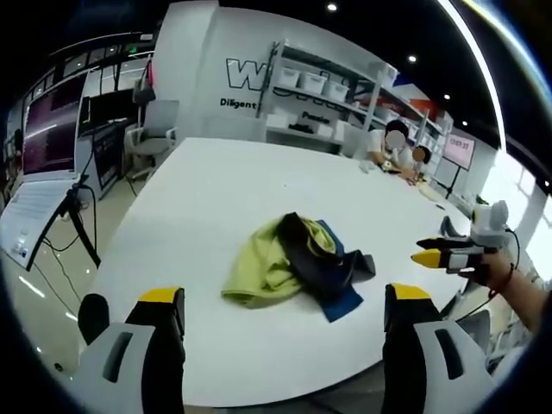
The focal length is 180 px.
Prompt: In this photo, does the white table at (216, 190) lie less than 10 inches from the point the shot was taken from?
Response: No.

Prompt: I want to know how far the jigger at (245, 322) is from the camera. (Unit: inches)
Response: No jigger in this image.

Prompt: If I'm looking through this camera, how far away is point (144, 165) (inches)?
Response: 70.6

